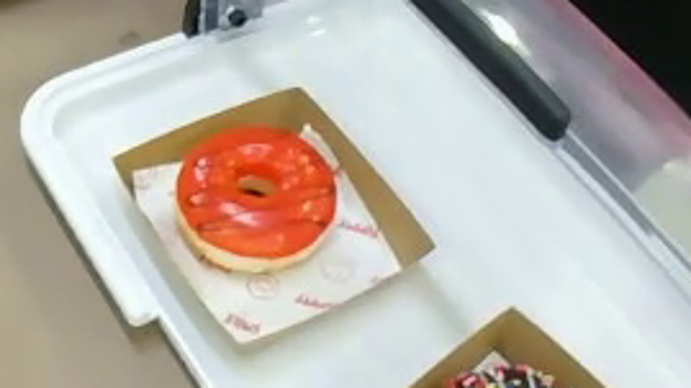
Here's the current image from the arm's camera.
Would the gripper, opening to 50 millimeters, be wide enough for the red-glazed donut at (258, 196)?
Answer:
no
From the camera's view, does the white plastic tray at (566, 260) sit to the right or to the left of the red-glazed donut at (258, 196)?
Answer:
right
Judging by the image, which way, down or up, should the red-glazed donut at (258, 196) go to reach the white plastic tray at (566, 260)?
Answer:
down
